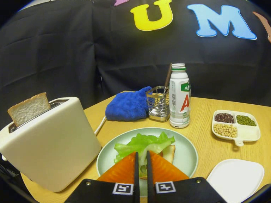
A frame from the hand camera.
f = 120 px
the white bottle located at [179, 97] width estimate: 59 millimeters
nearest to cam (the metal utensil holder located at [159, 106]|the pale green plate located at [188, 154]): the pale green plate
the cream toaster located at [54, 145] z-depth: 146 millimeters
the blue cloth located at [128, 106] distance to camera: 424 millimeters
